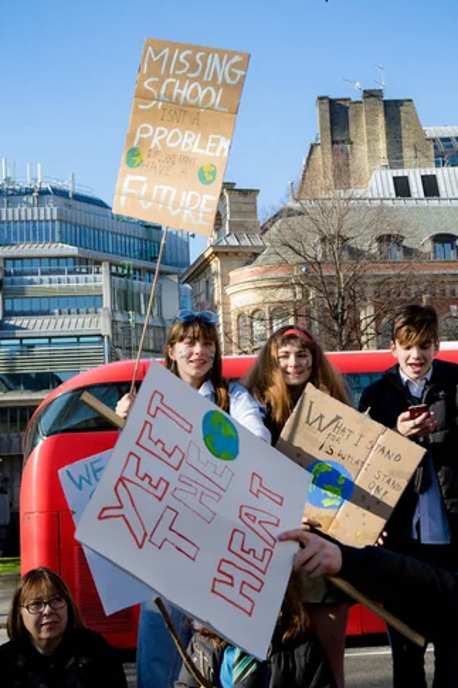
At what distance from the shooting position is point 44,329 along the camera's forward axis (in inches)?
3111

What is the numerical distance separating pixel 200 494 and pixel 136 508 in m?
0.21

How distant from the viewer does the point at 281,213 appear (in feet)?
129

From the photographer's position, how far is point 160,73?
5.00m

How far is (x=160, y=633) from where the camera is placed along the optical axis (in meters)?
4.32

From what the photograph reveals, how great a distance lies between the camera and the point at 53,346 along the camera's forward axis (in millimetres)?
72273

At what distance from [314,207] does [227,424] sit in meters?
34.2

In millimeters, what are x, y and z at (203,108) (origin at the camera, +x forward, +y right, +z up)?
(4980, -130, 1199)

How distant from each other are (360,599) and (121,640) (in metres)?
7.80

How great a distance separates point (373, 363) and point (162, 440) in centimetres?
908

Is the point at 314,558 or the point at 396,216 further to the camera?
the point at 396,216

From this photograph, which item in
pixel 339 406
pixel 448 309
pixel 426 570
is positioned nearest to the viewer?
pixel 426 570

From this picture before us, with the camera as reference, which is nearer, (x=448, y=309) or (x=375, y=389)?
(x=375, y=389)

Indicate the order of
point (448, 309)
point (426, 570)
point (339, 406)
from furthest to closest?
point (448, 309) → point (339, 406) → point (426, 570)

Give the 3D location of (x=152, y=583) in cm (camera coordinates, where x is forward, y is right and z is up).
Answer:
(260, -20, -64)

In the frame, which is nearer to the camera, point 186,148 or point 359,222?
point 186,148

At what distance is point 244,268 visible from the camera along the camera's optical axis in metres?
47.7

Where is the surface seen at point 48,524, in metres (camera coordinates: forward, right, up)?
(10.24, -1.89, -1.89)

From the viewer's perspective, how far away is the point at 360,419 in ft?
14.0

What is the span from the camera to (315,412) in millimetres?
4302

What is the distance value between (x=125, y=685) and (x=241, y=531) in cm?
146

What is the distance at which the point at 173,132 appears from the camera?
16.2 feet

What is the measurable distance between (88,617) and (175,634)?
704cm
